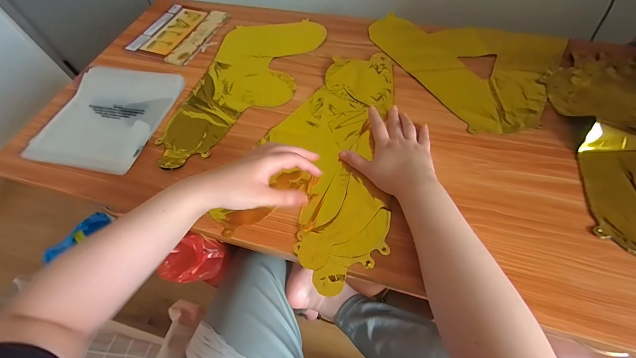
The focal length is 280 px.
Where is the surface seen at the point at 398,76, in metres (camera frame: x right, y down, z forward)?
(0.151, -0.192, 0.516)

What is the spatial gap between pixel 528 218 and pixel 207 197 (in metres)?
0.41

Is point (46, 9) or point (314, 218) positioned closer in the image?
point (314, 218)

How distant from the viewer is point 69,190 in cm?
45.2

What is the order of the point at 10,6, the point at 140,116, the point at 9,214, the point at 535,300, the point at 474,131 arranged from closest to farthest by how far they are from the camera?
the point at 535,300
the point at 474,131
the point at 140,116
the point at 10,6
the point at 9,214

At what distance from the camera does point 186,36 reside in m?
0.62

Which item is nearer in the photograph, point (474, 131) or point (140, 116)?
point (474, 131)

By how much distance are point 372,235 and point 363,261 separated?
3.7cm

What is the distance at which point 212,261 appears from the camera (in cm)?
58.2

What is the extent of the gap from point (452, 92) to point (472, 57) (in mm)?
106

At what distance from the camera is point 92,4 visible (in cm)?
141.6

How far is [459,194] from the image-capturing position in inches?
15.93

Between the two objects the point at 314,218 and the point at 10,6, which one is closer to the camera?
the point at 314,218

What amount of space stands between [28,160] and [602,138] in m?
0.91

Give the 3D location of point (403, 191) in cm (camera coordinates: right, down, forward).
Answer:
(11.1, 1.6, 36.0)

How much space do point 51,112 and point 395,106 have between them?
0.63m

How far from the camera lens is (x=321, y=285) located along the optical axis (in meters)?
0.34

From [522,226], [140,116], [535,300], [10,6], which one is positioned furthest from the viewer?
[10,6]

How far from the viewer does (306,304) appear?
58.5 cm

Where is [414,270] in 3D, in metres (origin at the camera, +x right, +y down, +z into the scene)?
(0.118, 0.112, 0.338)

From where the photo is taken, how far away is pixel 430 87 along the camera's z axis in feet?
1.66

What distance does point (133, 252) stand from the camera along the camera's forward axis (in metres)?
0.31

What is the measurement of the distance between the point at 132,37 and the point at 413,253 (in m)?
0.75
